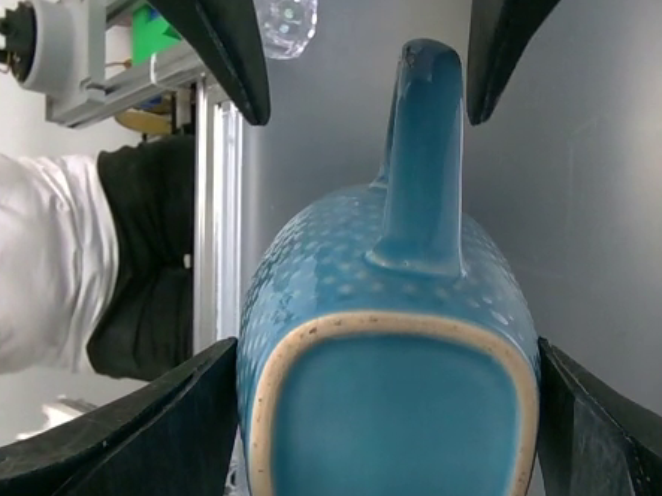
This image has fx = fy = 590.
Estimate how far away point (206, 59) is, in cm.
13.4
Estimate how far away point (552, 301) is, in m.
0.344
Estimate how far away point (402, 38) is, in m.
0.423
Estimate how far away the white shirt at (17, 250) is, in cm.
94.1
